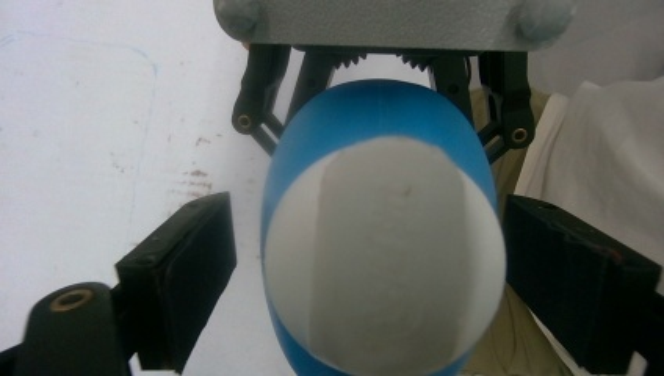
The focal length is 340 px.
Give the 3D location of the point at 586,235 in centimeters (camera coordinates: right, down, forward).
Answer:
(6.8, 1.3, 9.1)

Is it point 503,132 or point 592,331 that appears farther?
point 503,132

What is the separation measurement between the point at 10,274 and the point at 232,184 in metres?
0.244

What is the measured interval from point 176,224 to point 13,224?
375mm

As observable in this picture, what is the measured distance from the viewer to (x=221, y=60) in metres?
0.352

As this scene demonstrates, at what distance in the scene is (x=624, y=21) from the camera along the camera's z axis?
106.6cm

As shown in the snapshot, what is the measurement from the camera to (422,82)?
1.155ft

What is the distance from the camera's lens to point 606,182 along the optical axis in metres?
0.347

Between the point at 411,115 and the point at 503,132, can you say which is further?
the point at 503,132

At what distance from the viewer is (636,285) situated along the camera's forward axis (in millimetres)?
76

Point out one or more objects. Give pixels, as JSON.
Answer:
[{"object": "cap", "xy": [384, 251]}]

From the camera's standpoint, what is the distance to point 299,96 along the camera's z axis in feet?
0.333

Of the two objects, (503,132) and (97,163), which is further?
(97,163)

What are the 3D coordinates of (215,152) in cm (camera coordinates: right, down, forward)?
(-12.0, -3.7, 34.9)

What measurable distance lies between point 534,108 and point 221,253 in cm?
46.8

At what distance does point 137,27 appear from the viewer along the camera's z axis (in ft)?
1.158

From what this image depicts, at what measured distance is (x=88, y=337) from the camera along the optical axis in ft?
0.210

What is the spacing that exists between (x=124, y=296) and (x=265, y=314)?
0.282 meters
